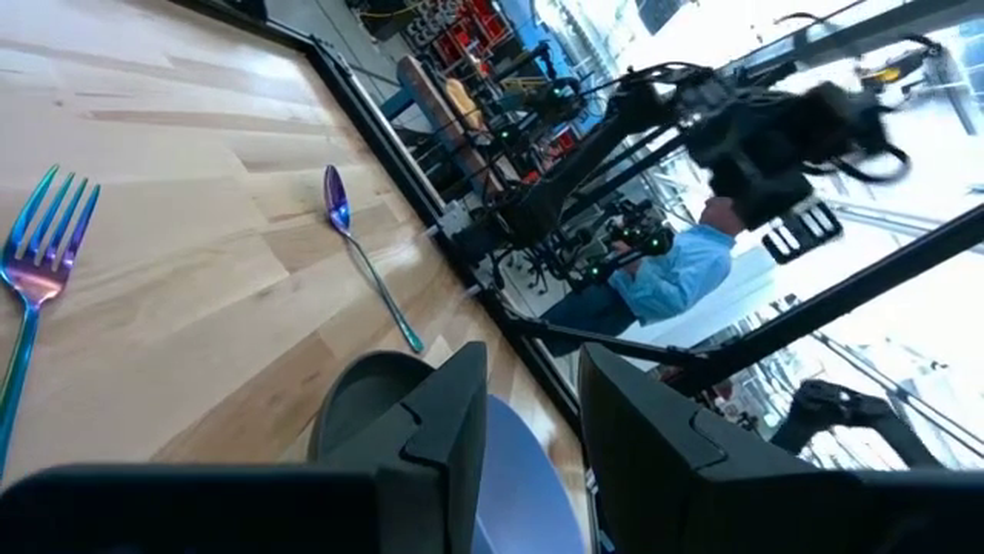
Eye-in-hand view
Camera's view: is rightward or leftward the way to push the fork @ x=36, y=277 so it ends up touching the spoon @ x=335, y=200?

rightward

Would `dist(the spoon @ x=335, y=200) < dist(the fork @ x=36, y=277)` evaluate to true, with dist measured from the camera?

no

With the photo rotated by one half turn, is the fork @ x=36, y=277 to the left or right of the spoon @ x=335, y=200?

right

